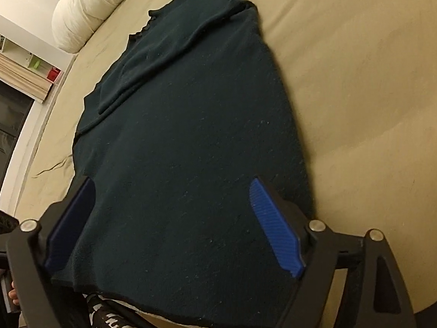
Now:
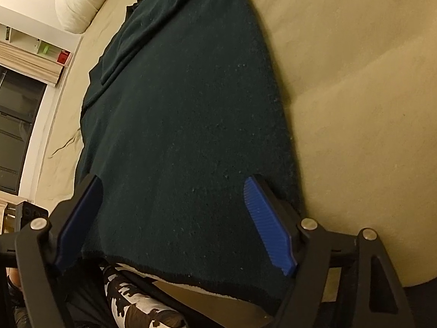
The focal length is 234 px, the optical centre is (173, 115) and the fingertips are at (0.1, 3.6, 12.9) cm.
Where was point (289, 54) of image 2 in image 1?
[311, 114]
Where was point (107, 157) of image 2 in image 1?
[105, 193]
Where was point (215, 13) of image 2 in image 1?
[233, 61]
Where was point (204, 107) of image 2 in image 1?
[222, 162]
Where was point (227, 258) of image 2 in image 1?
[244, 307]
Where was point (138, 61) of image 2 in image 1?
[142, 96]
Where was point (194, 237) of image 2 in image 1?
[209, 284]
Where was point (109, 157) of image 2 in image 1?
[107, 193]
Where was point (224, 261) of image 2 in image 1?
[241, 309]
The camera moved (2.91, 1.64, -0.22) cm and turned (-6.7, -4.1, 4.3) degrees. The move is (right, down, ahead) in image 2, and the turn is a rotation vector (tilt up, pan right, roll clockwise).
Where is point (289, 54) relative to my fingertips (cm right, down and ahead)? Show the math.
Match in image 1: (311, 114)
Lens distortion: too large to triangulate
Depth ≈ 13.4 cm
Right of the camera ≈ 7.5 cm
Down from the camera ≈ -3.9 cm
Offset = (right, down, depth) − fingertips = (7.5, -3.9, 13.4) − (0.1, 3.6, 12.9) = (7.4, -7.5, 0.5) cm
Between the fingers? no
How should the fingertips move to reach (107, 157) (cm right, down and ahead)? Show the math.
Match in image 1: (105, 193)
Lens distortion: small
Without the rotation = (105, 193) rotated by (6.7, 4.1, -4.3) degrees = (129, 167)
Disparity in x = 129 − 107 = 22 px
Pixels from centre = 129 − 173 = -44 px
Depth = (focal length × move right − pixels from centre × move ahead) / disparity = (234 × 2.91 − (-44) × (-0.22)) / 22 = (680.94 − 9.68) / 22 = 671.26 / 22 = 30.5 cm
Right of the camera ≈ -8.9 cm
Down from the camera ≈ 5.8 cm
Offset = (right, down, depth) − fingertips = (-8.9, 5.8, 30.5) − (0.1, 3.6, 12.9) = (-9.0, 2.2, 17.6) cm
Between the fingers? no
